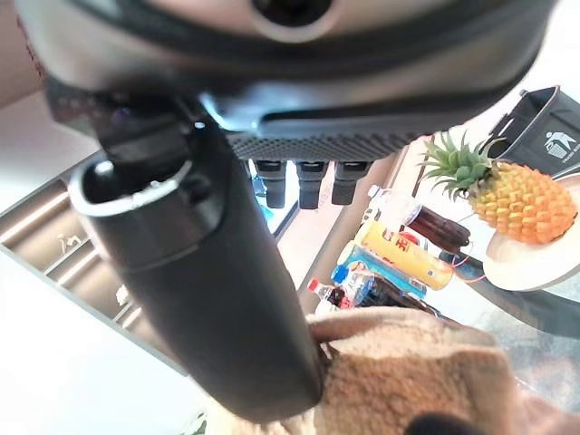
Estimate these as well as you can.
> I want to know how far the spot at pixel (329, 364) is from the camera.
10.7 cm
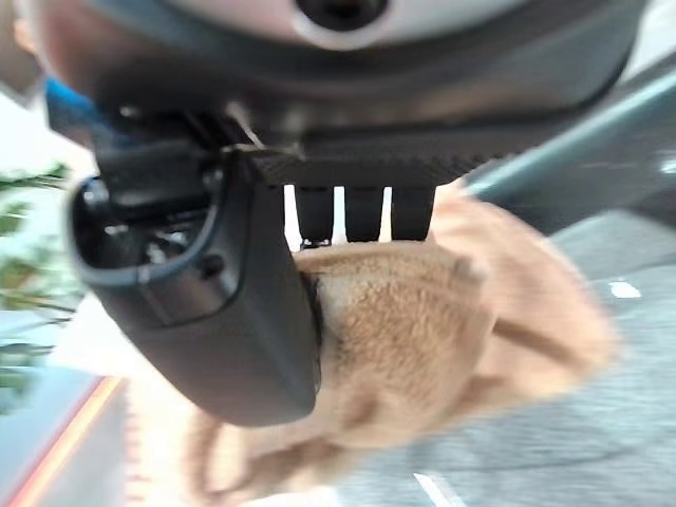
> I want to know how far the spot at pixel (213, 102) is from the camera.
5.2 cm
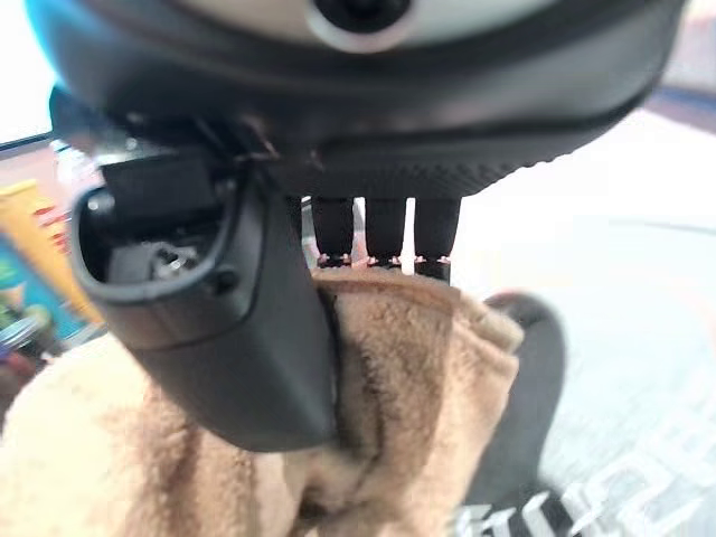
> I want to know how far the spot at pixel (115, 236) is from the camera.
6.1 cm
